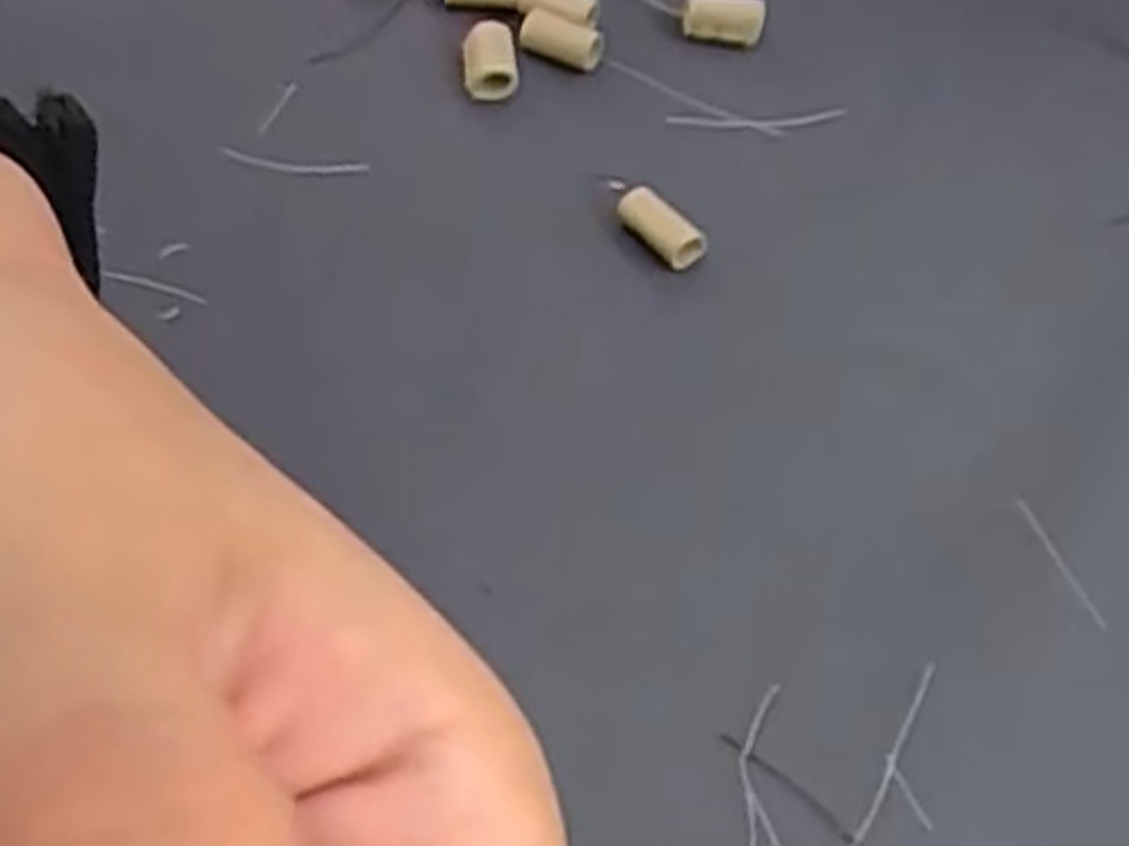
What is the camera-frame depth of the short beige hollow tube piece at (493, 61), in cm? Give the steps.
Edges: (490, 19), (490, 102)
Actual size parallel to the image plane ≈ 2.1 cm
Apparent size = 102 − 19 = 83 px
Focal length ≈ 1370 px
Distance from the camera = focal length × actual size / apparent size = 1370 × 2.1 / 83 = 34.7 cm
